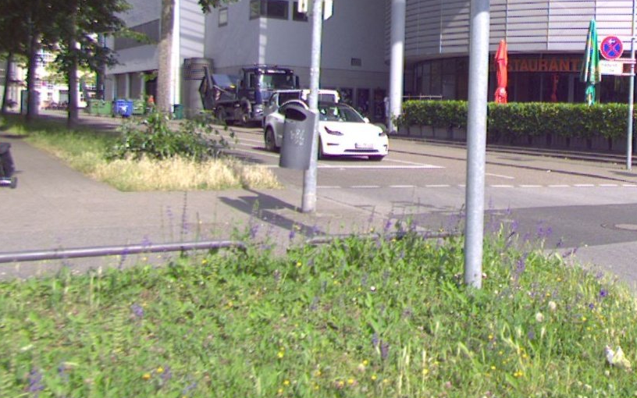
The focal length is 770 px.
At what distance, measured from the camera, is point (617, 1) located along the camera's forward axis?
2754cm

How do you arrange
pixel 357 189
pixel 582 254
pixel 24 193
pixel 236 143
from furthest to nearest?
pixel 236 143
pixel 357 189
pixel 24 193
pixel 582 254

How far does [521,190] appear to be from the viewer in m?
12.9

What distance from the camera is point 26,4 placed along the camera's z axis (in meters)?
31.2

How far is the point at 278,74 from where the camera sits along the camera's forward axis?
4274cm

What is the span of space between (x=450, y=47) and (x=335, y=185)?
2157 cm

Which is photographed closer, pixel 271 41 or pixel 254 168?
pixel 254 168

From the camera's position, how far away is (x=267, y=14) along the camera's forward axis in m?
47.4

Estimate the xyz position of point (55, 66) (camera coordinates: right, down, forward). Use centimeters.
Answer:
(-648, -325, 2084)

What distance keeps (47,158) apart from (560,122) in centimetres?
1470

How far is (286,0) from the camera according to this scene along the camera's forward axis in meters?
47.8

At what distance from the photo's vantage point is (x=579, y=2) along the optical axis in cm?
2826

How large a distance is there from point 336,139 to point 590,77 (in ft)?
39.2

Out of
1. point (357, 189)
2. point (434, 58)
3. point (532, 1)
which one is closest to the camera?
point (357, 189)

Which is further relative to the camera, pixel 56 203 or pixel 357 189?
pixel 357 189

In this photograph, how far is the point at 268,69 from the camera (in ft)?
135

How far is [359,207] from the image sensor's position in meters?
10.3

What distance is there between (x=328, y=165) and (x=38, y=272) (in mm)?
11669

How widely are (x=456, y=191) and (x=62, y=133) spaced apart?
1176 cm

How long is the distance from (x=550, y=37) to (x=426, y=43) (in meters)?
6.84

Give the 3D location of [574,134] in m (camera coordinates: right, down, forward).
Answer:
(7.84, -1.86, 22.92)

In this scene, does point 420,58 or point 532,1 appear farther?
point 420,58

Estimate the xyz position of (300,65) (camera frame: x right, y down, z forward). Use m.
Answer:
(-1.02, -7.95, 48.60)
